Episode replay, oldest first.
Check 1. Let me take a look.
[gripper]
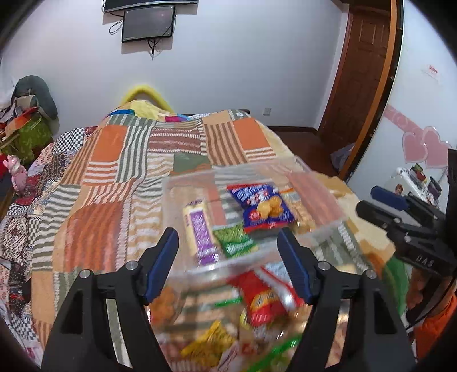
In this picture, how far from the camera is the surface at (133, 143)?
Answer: 51.5 cm
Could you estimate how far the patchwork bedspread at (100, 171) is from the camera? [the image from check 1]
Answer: 44.2 cm
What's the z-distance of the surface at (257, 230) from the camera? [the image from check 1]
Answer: 26.8 cm
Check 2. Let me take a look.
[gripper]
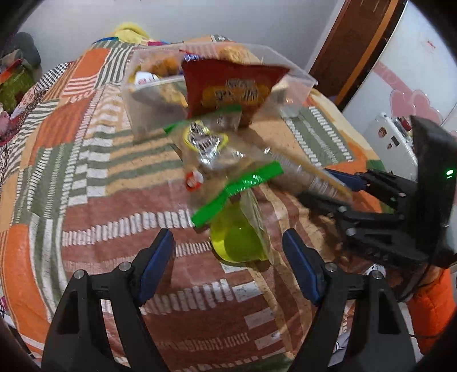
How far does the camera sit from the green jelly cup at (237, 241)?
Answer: 12.1 cm
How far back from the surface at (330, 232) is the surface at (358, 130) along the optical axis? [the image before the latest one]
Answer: 121.7 cm
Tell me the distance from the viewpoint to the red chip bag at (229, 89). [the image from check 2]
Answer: 13.7 cm
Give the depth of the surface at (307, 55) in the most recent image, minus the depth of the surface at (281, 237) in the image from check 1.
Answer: 148.5 cm
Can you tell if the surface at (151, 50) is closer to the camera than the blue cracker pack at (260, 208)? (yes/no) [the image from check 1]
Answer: no
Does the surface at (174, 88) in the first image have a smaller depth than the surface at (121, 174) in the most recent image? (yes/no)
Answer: no
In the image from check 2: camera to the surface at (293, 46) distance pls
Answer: 145.3 cm
